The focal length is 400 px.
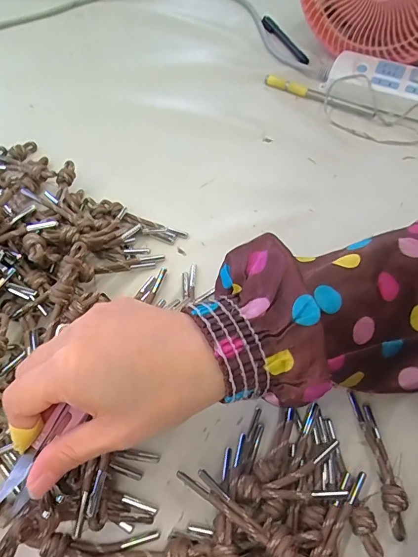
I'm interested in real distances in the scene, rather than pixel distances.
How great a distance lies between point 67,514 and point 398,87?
0.558 m

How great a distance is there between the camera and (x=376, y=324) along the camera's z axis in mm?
238

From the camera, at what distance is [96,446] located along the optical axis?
0.196m

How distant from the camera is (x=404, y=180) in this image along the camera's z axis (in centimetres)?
43.0

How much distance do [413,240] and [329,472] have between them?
0.544 feet

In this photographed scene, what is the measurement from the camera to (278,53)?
585 millimetres

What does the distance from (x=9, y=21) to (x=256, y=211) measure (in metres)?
0.542

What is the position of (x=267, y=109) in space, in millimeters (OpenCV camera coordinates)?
(73, -212, 495)

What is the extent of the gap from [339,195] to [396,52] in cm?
26.1

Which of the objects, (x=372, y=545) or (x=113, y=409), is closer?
(x=113, y=409)

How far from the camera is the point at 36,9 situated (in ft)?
2.100

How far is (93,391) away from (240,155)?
338 millimetres

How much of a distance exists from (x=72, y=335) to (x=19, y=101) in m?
0.446

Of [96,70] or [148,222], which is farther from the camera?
[96,70]

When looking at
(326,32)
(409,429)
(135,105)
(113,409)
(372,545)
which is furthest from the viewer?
(326,32)

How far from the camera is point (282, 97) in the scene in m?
0.522

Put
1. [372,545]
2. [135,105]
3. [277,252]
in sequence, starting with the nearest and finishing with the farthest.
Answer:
[277,252], [372,545], [135,105]

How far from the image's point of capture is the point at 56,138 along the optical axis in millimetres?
483

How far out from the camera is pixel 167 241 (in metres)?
0.385

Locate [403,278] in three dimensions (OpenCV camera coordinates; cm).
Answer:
(11.9, 0.0, 24.0)

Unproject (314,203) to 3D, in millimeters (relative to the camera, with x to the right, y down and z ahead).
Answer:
(111, -79, 417)

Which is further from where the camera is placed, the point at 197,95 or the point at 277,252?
the point at 197,95

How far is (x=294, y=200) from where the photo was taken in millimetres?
423
